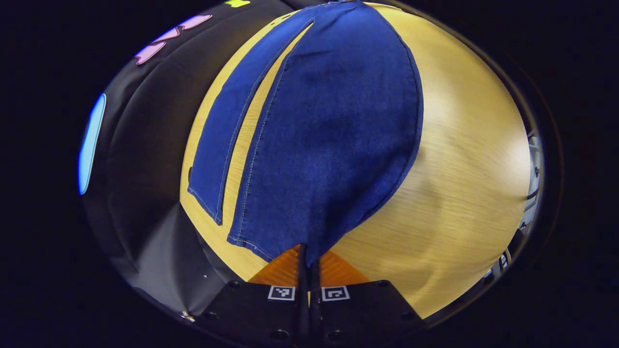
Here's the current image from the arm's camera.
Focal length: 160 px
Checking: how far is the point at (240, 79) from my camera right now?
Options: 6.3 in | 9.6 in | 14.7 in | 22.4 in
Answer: 9.6 in
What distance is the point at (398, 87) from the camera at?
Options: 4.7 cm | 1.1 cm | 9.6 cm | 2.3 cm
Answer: 9.6 cm
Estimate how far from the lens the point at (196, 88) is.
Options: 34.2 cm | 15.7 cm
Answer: 34.2 cm
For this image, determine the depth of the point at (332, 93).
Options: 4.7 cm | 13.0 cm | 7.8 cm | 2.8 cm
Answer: 13.0 cm
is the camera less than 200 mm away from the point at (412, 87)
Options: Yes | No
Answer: Yes
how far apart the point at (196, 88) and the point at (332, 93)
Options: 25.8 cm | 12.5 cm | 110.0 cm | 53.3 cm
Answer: 53.3 cm
